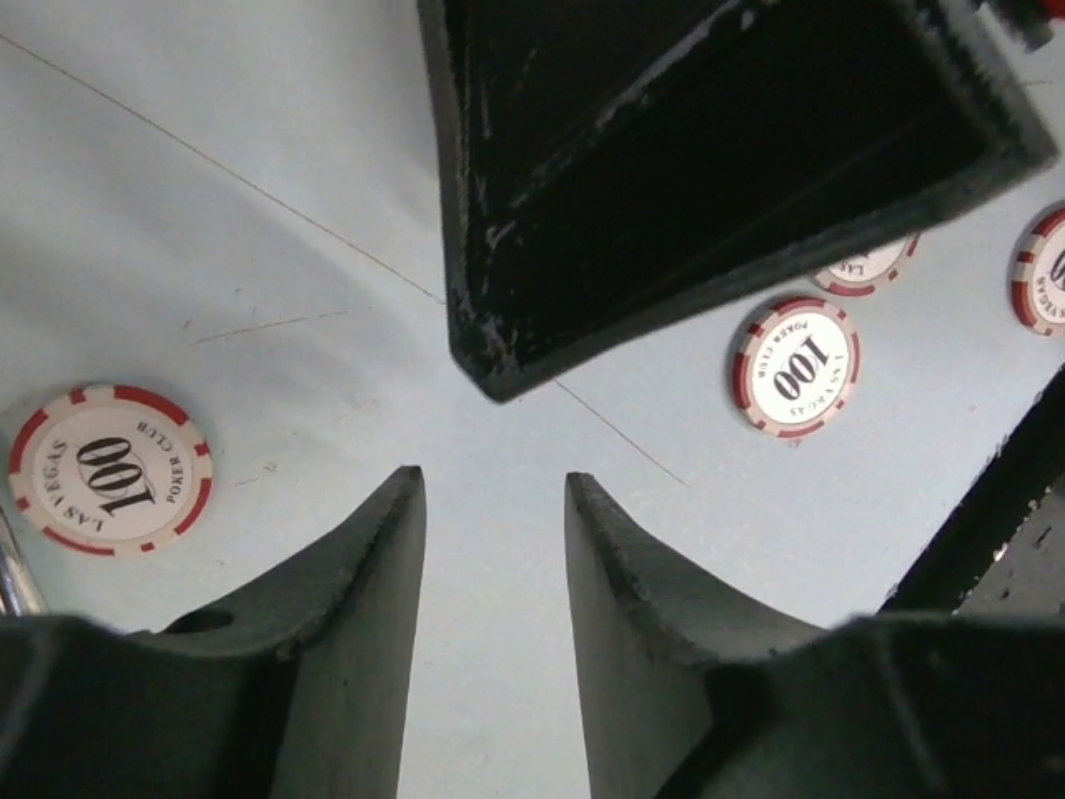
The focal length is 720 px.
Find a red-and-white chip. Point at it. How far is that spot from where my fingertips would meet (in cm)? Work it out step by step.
Where the fingertips would meet: pixel (487, 486), depth: about 14.9 cm
Red-and-white chip: pixel (108, 456), depth: about 15.7 cm
Forward = object depth - fingertip depth = 15.7 - 14.9 = 0.8 cm
Right of the fingertips: about -8.4 cm
Down from the fingertips: about -0.5 cm
Distance = sqrt(forward^2 + right^2 + down^2) = sqrt(0.8^2 + (-8.4)^2 + (-0.5)^2) = 8.5 cm
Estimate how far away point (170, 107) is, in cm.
14.3
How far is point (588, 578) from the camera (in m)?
0.118
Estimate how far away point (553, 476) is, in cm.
18.9
